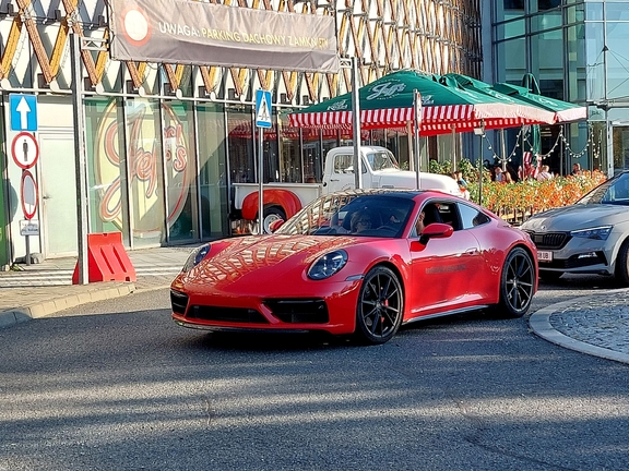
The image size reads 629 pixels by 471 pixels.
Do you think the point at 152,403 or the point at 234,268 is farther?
the point at 234,268

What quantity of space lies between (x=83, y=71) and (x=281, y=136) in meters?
8.04

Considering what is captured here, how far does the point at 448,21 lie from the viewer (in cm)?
4294

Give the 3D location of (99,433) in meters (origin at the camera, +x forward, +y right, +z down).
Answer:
(5.65, -1.18, 1.09)

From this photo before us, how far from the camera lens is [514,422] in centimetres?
585

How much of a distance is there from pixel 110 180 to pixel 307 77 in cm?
979

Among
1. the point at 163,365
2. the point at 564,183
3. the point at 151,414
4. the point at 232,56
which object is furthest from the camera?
the point at 564,183

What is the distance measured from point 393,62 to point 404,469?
31436 millimetres

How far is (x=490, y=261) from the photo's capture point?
9911mm

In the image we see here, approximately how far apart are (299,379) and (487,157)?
39244 mm

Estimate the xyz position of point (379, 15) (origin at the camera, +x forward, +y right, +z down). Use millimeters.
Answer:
(33965, 2134, -7228)

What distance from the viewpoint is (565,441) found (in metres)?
5.45

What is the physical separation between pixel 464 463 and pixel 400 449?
0.39 metres

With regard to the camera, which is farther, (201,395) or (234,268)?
(234,268)

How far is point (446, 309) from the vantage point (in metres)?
9.40

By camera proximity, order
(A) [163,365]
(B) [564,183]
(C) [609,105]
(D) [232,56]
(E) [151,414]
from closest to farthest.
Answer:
(E) [151,414], (A) [163,365], (D) [232,56], (B) [564,183], (C) [609,105]

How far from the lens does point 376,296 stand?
28.0 feet

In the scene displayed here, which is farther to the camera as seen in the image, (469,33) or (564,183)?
(469,33)

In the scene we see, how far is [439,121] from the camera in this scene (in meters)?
22.1

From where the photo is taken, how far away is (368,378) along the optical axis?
7095mm

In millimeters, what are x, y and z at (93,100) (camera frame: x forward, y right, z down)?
(19920, -4274, -2607)

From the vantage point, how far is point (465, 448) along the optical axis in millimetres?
5291

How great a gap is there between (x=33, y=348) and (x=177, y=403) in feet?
9.78
